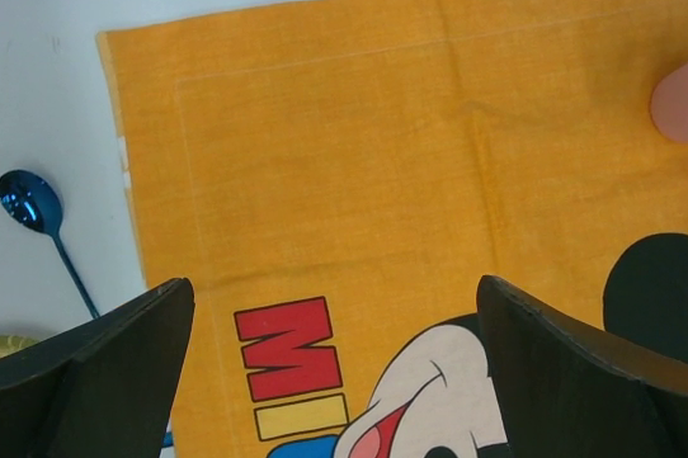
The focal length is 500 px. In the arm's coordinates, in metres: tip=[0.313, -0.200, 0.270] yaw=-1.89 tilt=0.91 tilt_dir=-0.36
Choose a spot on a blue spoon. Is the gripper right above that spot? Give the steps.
Blue spoon: at (26, 196)
Going straight down, the gripper lands at: (321, 262)
Offset right in the picture ≈ -0.225 m
Offset up in the picture ≈ 0.052 m
Picture right, in the arm's axes = (cos(yaw), sin(yaw)) = (cos(-1.89), sin(-1.89)) = (-0.314, -0.949)
Picture up, in the arm's axes = (-sin(yaw), cos(yaw)) = (0.949, -0.314)
Move = offset right × picture right + offset up × picture up = -0.225 × (-0.314, -0.949) + 0.052 × (0.949, -0.314) = (0.120, 0.197) m
Goal = tip + move = (0.313, -0.200) + (0.120, 0.197) = (0.433, -0.003) m
Length of the move = √(0.120² + 0.197²) = 0.231 m
Lined up (within 0.02 m)? 0.231 ≥ 0.02, so no
